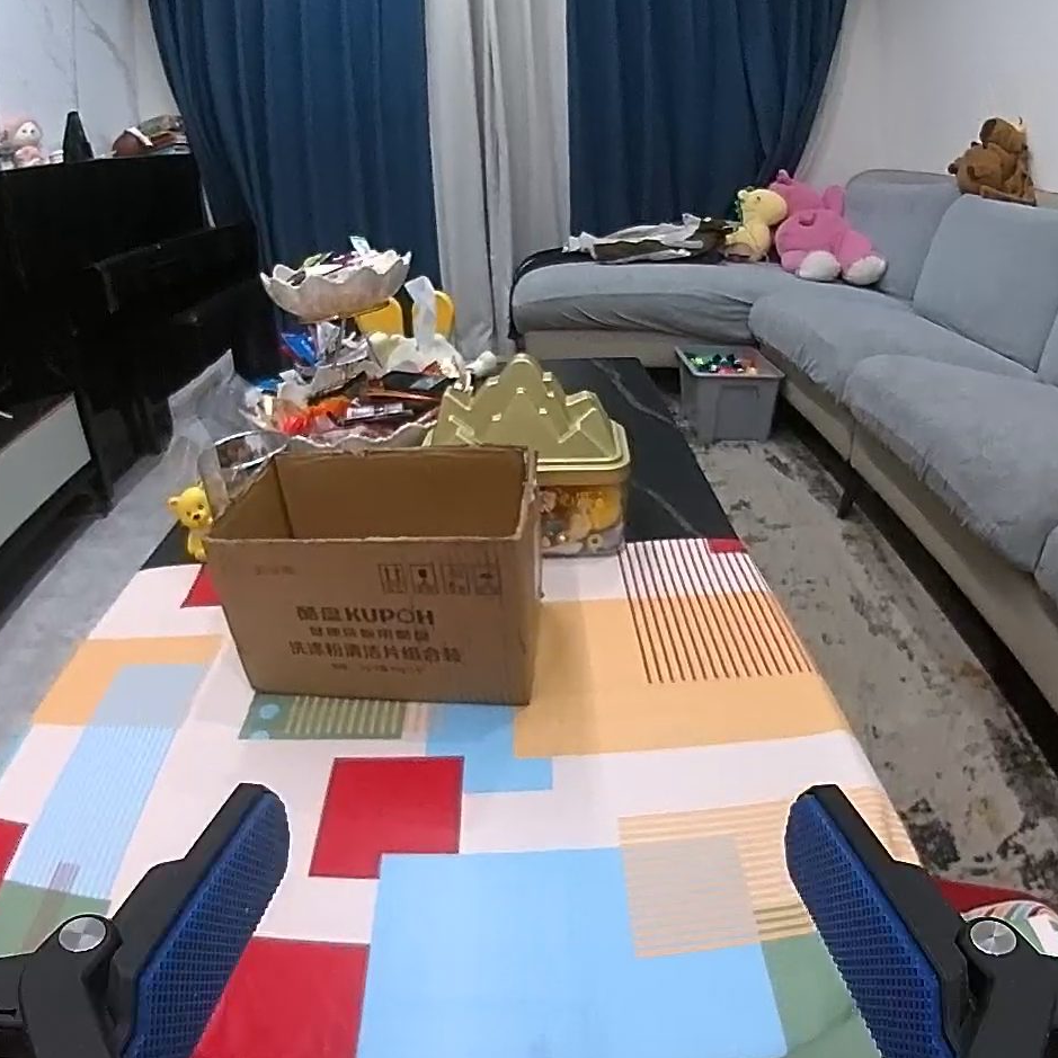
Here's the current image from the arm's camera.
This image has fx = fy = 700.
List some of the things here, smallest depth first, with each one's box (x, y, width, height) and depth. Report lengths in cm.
brown cardboard box: [206, 447, 334, 258]; 45.7 cm
gold plastic container: [430, 355, 201, 202]; 64.8 cm
yellow bear figurine: [168, 484, 46, 78]; 70.3 cm
pink plush toy: [3, 118, 42, 50]; 141.2 cm
brown teddy bear: [948, 117, 89, 89]; 150.9 cm
gray storage bin: [676, 345, 107, 98]; 188.8 cm
pink plush toy: [771, 172, 116, 114]; 213.9 cm

